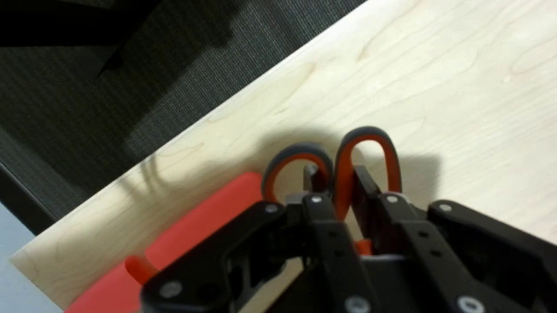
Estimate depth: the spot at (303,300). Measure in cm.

8.1

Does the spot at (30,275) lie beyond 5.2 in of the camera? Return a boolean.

True

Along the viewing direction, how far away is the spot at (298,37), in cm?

98.3

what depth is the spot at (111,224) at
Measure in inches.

10.8

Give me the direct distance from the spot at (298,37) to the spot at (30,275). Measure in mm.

885

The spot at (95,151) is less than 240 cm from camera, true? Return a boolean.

True

